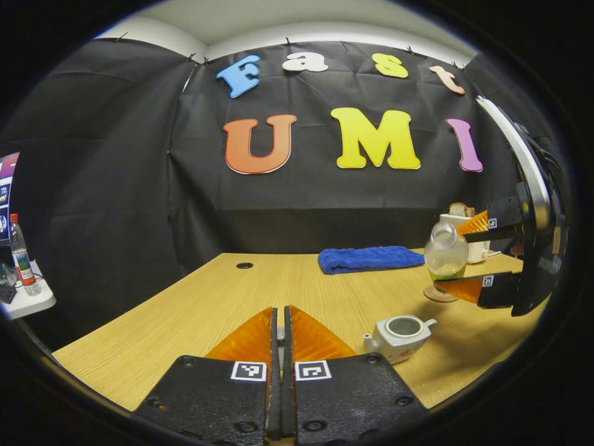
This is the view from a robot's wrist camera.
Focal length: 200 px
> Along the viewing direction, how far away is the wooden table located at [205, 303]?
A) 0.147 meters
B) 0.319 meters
B
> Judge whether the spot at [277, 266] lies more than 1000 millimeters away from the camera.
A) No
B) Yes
A
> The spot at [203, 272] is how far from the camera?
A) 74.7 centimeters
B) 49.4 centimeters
B
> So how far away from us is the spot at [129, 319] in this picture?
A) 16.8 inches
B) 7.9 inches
B
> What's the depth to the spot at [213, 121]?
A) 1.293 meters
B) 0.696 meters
B
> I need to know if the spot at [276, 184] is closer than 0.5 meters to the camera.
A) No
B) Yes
A
